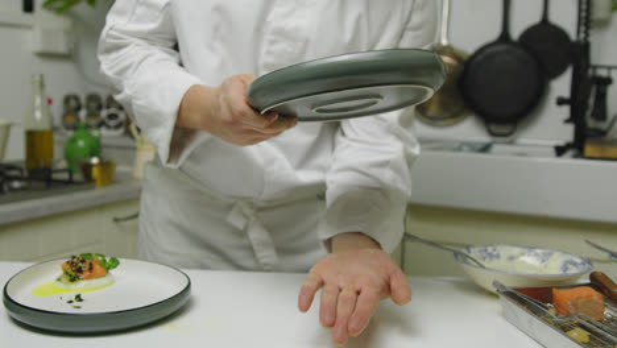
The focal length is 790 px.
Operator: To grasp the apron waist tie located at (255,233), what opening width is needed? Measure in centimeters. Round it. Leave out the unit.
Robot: 3
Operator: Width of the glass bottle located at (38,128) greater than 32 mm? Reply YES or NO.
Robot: YES
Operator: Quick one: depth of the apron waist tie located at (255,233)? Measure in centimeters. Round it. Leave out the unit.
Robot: 142
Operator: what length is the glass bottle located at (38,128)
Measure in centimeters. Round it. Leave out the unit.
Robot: 27
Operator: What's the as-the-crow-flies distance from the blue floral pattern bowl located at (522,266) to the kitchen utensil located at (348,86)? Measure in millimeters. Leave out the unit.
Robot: 507
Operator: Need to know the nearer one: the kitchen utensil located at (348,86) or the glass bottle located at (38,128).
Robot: kitchen utensil
